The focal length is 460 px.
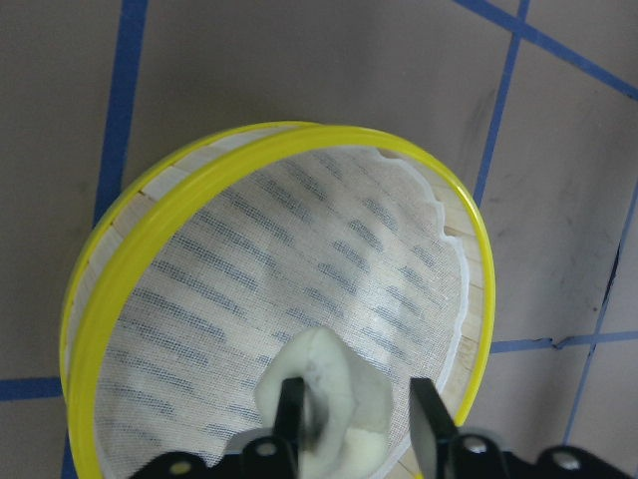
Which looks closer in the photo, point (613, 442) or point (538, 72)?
point (538, 72)

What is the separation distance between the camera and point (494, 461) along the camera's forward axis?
106 mm

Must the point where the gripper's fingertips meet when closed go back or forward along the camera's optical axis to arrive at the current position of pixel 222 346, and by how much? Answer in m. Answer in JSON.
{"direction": "forward", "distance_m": 0.062}

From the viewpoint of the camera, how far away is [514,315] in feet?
1.29

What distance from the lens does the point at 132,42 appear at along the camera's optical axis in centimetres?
19.4

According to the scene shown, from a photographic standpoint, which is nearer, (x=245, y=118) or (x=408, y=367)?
(x=245, y=118)

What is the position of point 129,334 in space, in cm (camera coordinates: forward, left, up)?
(19.5, 8.1, -3.9)

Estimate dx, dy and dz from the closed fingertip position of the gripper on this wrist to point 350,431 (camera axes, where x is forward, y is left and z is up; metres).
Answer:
(0.009, 0.002, -0.012)

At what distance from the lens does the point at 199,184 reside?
15.6cm

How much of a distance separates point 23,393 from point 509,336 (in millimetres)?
352

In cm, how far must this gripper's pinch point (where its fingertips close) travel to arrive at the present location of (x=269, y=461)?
5.9

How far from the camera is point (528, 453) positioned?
46.3 centimetres

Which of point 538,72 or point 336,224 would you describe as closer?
point 336,224

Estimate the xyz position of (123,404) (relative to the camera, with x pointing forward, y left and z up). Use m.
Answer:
(0.200, 0.086, -0.071)

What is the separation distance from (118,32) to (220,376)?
160mm

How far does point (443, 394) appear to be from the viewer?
284 millimetres

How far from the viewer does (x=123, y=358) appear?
0.20 m

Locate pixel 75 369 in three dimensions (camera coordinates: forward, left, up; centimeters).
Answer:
(15.1, 8.1, -4.2)

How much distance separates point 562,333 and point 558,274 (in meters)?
0.07

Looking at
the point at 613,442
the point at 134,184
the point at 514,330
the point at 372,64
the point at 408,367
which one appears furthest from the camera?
the point at 613,442

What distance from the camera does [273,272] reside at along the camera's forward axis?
0.23 m

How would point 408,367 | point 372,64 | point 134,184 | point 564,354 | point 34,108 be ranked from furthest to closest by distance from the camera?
1. point 564,354
2. point 408,367
3. point 372,64
4. point 134,184
5. point 34,108

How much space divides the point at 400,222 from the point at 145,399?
0.514ft

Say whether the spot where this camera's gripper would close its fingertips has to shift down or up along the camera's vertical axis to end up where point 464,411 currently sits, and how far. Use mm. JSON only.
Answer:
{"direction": "down", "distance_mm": 43}

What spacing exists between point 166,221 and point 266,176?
7.1 cm

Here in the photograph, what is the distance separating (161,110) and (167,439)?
15.1cm

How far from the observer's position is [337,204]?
24.0 cm
